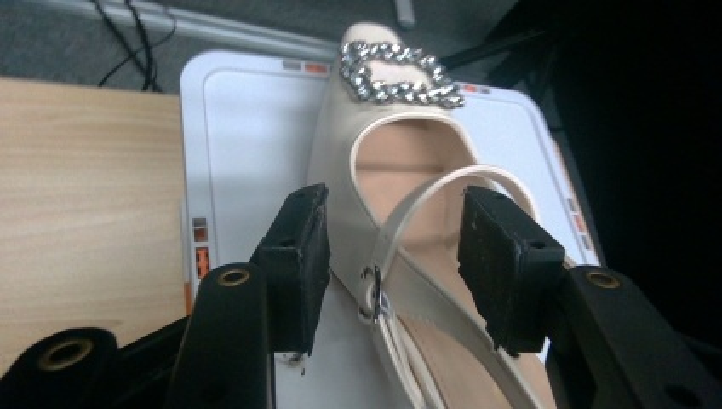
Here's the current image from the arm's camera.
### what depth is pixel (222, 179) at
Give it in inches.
6.2

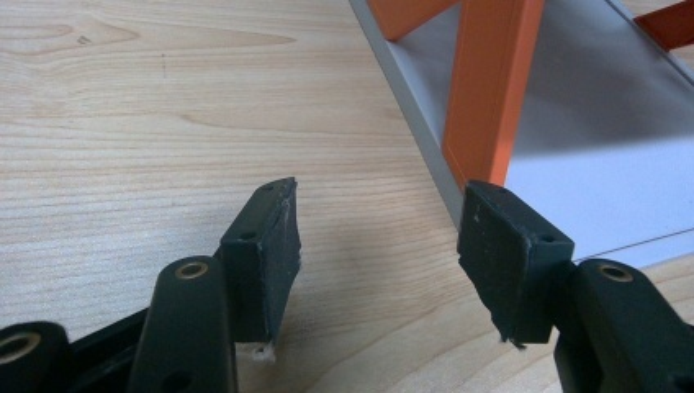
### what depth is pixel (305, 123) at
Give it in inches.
6.1

